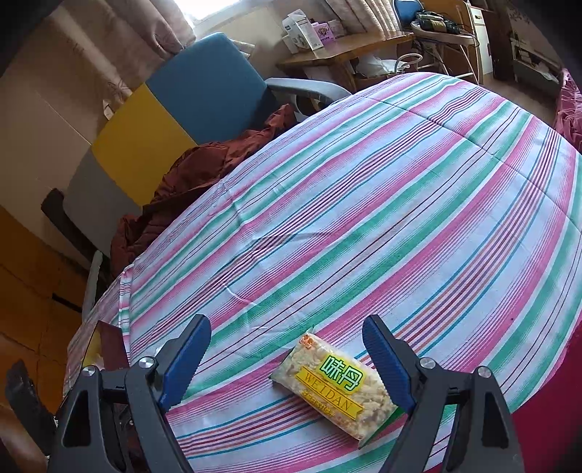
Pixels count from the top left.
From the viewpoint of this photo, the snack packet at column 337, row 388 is 13.7 cm away.
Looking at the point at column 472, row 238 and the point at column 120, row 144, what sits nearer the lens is the point at column 472, row 238.
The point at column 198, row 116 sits 70.5 cm from the camera.
